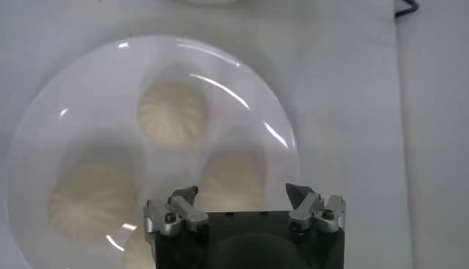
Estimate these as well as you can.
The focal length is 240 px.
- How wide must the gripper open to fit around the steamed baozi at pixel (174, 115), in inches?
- 3.0 inches
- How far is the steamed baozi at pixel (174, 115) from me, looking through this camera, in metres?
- 0.266 metres
